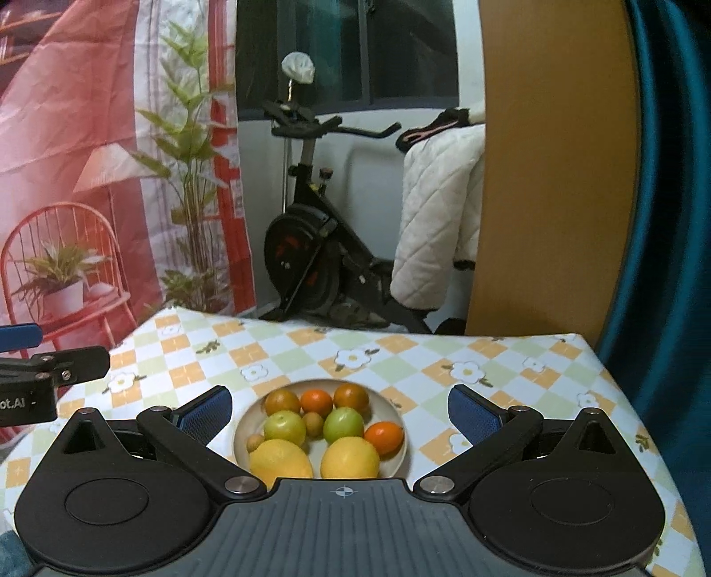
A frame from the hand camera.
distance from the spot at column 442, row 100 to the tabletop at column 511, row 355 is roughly 44.1 inches
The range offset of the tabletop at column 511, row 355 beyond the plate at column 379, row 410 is 4.2 inches.
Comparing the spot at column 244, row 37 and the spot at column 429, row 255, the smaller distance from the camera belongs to the spot at column 429, row 255.
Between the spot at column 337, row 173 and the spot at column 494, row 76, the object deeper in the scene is the spot at column 337, row 173.
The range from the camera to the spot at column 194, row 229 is 41.1 inches.
